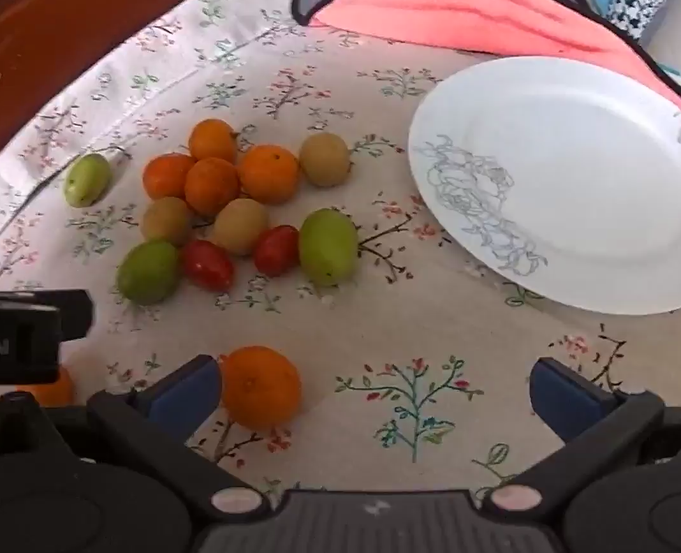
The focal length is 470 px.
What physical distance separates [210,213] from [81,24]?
221mm

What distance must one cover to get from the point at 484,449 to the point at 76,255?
0.242m

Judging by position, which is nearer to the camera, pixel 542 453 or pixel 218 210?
pixel 542 453

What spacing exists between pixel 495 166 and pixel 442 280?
0.081 metres

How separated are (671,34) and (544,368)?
4.341 feet

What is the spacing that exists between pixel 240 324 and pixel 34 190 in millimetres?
214

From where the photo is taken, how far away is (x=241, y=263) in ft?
0.771

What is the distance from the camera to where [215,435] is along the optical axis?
0.190 metres

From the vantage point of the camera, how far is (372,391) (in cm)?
19.3

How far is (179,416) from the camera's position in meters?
0.107

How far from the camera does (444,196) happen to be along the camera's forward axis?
8.95 inches

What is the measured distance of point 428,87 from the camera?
303mm

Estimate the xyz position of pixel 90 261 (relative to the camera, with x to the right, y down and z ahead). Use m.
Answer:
(-0.146, -0.007, 0.249)

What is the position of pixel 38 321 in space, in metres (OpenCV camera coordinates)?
(-0.077, 0.012, 0.103)

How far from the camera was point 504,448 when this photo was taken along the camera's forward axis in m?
0.173

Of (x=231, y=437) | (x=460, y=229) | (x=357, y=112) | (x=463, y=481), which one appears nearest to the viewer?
(x=463, y=481)

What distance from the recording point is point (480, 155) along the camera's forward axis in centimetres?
25.3

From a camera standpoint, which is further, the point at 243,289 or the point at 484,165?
the point at 484,165

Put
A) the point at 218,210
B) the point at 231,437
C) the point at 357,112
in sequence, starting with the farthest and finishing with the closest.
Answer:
the point at 357,112 → the point at 218,210 → the point at 231,437

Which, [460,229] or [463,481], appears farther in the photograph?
[460,229]

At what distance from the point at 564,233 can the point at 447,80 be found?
0.419 feet

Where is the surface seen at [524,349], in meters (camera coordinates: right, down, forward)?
(0.078, 0.032, 0.192)

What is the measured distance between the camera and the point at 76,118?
312mm
